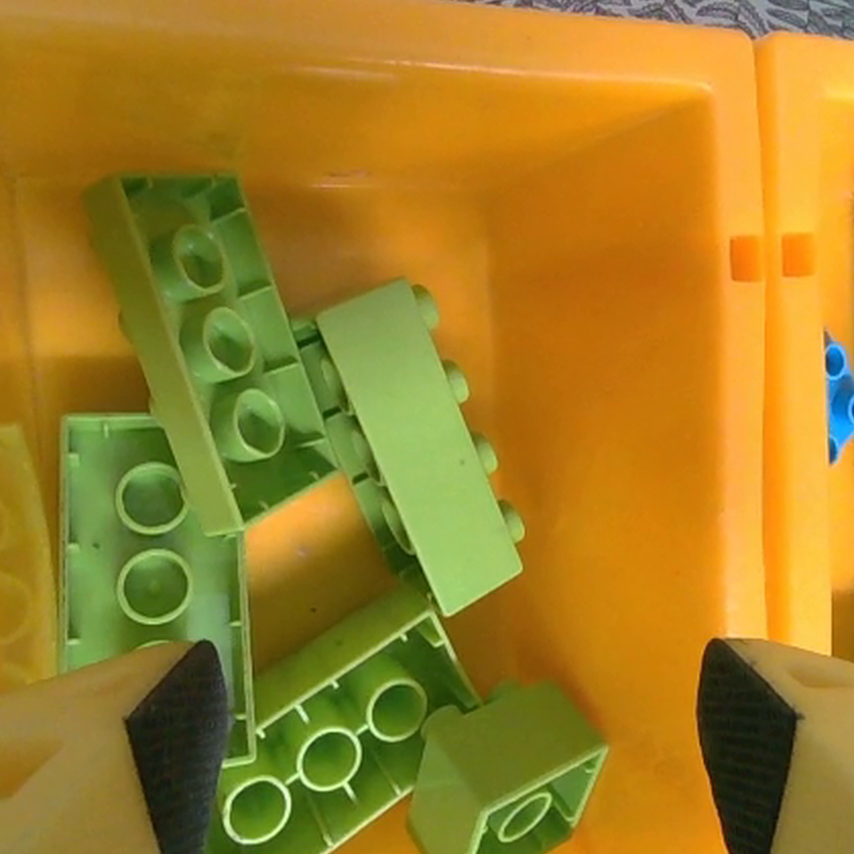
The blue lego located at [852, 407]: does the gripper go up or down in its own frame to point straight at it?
It's down in the gripper's frame.
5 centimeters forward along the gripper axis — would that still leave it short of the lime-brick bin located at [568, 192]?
Yes.
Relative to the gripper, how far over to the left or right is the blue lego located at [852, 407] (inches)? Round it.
Roughly 4 inches to the right.
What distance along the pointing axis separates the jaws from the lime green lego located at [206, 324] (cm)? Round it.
6 centimeters in the pointing direction.
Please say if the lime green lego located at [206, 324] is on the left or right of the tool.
Left for the lime green lego located at [206, 324].
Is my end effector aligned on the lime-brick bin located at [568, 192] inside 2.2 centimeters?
No.
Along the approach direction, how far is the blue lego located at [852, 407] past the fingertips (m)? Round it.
About 0.12 meters.
